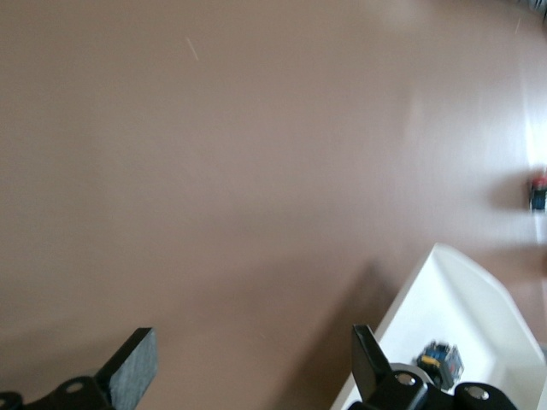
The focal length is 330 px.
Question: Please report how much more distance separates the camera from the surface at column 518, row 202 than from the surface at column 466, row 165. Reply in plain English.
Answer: It's 5 inches farther away.

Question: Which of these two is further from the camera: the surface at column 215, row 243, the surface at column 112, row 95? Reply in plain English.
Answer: Looks like the surface at column 215, row 243.

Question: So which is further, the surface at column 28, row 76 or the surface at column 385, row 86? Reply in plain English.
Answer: The surface at column 385, row 86 sits farther back.

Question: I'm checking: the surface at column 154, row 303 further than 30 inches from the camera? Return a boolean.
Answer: False

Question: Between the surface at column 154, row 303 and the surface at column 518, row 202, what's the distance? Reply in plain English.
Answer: Roughly 30 inches.

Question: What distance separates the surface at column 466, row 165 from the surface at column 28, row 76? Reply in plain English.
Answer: Straight line: 25 inches.

